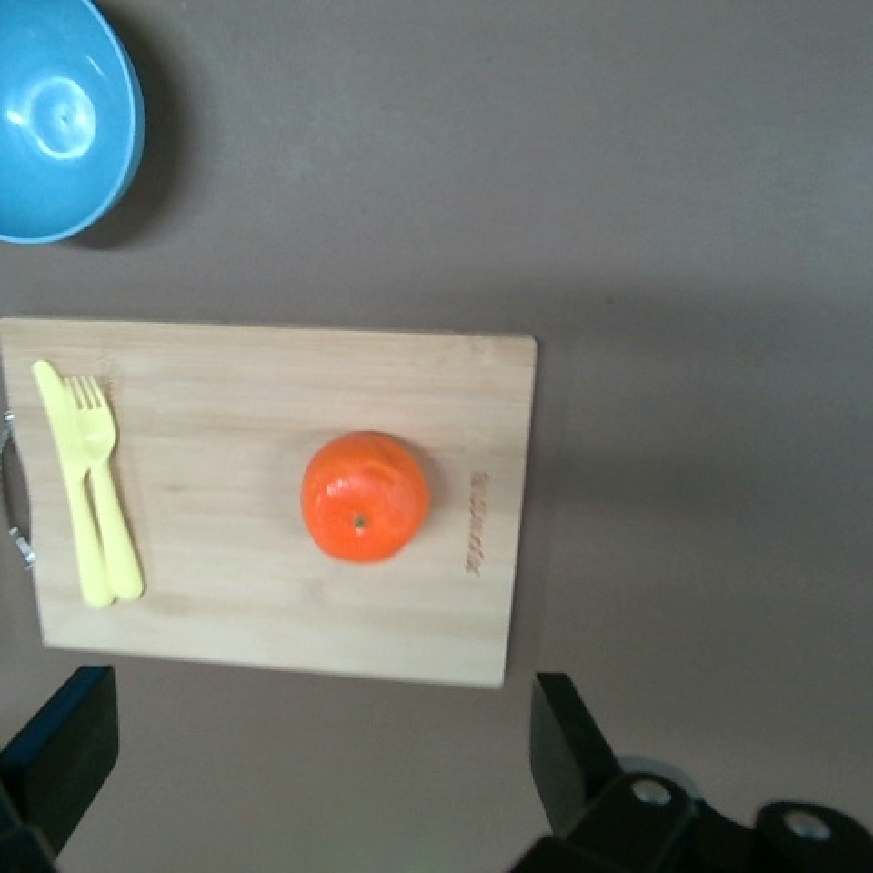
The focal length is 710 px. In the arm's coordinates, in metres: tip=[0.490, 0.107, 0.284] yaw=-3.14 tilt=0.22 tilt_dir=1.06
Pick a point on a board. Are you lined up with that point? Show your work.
Board: at (239, 601)
Spot straight below the gripper: (401, 420)
Gap right in the picture ≈ -0.112 m
Gap up in the picture ≈ -0.129 m
Picture right, in the arm's axes = (cos(yaw), sin(yaw)) = (cos(-3.14), sin(-3.14)) = (-1.000, -0.002)
Picture up, in the arm's axes = (-sin(yaw), cos(yaw)) = (0.002, -1.000)
Move = gap right × picture right + gap up × picture up = -0.112 × (-1.000, -0.002) + (-0.129) × (0.002, -1.000) = (0.112, 0.129) m
New position = tip + move = (0.490, 0.107) + (0.112, 0.129) = (0.602, 0.236) m
Length of the move = √(0.112² + 0.129²) = 0.171 m
Lined up (within 0.02 m)? 0.171 ≥ 0.02, so no
